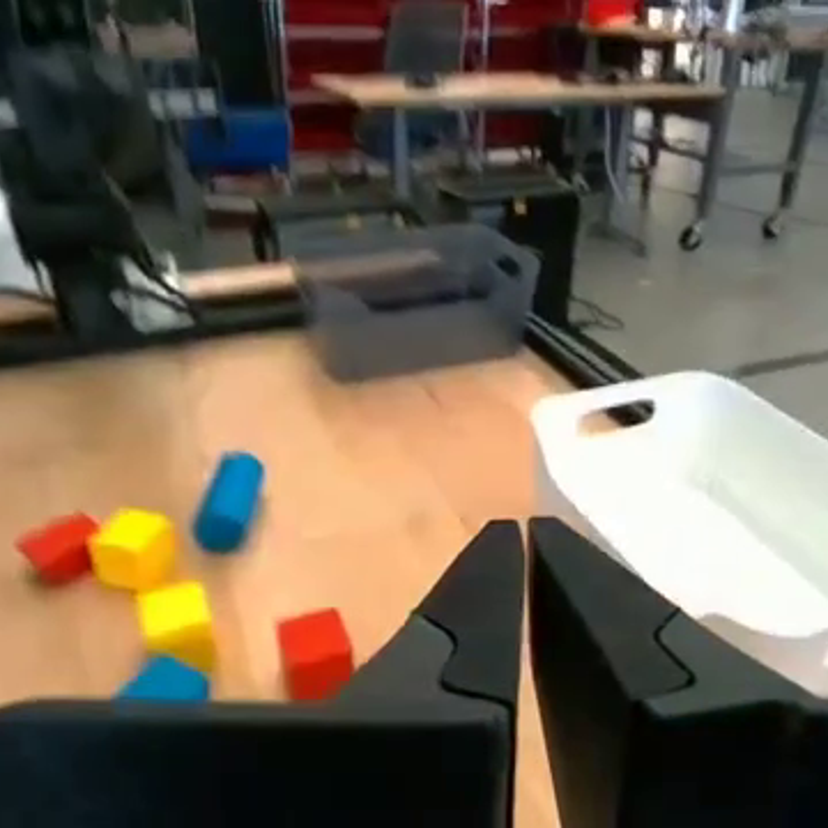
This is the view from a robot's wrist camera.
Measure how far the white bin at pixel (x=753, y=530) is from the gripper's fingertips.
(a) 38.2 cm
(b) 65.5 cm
(a)
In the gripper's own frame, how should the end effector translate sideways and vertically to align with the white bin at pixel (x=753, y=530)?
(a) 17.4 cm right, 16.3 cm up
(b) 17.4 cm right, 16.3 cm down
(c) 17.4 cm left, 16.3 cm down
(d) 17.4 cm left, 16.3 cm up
(b)
